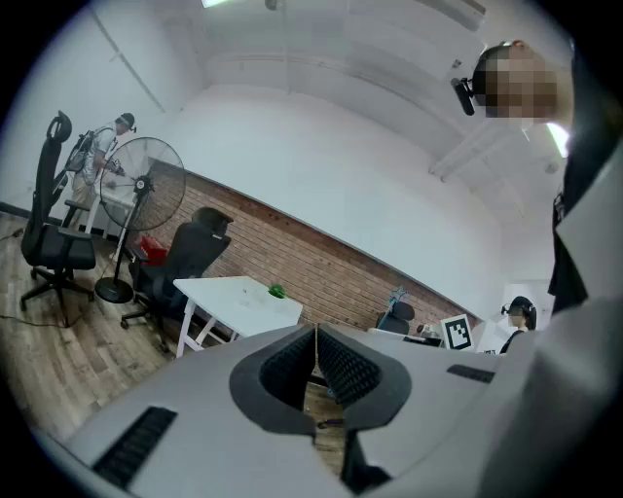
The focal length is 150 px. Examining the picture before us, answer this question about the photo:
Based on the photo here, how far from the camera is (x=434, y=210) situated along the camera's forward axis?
4.427 ft

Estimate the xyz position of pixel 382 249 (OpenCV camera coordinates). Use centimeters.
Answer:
(63.3, -0.7, 127.1)

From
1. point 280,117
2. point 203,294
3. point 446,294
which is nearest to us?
point 203,294

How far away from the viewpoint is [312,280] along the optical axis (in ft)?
4.432

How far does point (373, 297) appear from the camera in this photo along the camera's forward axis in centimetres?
136.2

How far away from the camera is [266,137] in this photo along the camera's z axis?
53.31 inches

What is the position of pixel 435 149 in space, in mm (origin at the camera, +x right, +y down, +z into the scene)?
(1622, -1338, 1370)

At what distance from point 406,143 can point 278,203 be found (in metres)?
1.770

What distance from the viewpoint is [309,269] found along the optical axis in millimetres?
1360

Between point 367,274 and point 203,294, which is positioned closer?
point 203,294

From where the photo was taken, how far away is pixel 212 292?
2.187ft

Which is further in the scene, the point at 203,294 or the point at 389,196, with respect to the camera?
the point at 389,196

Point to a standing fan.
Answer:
[141,185]

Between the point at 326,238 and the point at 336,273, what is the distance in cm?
34.7

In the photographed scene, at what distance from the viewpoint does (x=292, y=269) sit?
135.2 cm

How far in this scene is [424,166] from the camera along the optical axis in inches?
55.56

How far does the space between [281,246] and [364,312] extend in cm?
103.4

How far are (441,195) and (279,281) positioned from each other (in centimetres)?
210.0
